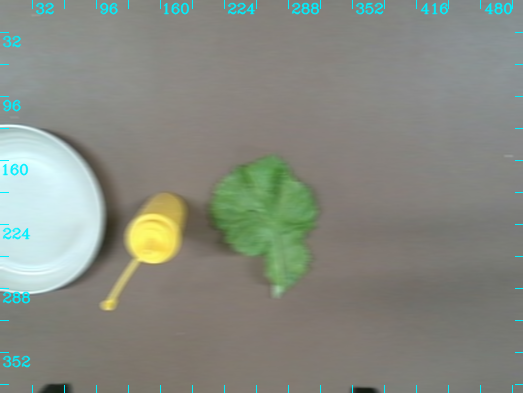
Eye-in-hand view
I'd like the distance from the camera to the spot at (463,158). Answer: Its depth is about 57.6 centimeters.
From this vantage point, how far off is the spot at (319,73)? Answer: Roughly 55.3 centimeters from the viewpoint.
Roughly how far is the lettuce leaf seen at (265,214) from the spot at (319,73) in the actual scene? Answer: 17.1 centimeters or so.
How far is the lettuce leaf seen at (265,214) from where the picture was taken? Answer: Around 54.8 centimeters.
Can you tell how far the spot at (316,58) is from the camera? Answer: Estimated at 55.1 centimeters.
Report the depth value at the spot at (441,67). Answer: 55.8 centimeters from the camera.
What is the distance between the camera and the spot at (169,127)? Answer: I'd say 55.5 centimeters.
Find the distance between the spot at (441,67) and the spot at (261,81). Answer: Looks like 20.8 centimeters.
